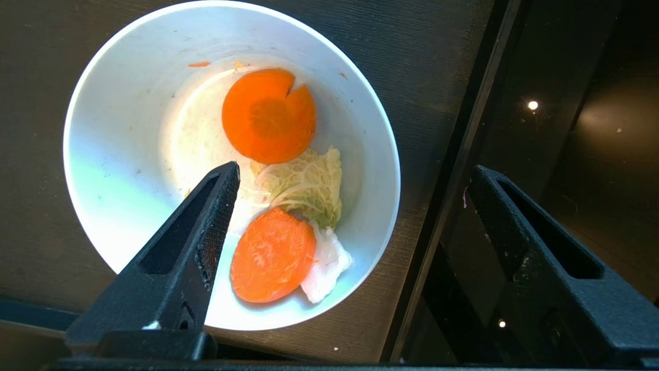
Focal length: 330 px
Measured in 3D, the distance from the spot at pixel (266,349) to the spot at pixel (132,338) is 14.4 cm.
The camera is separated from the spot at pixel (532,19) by 14.1 cm.
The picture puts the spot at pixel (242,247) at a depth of 15.0 cm.
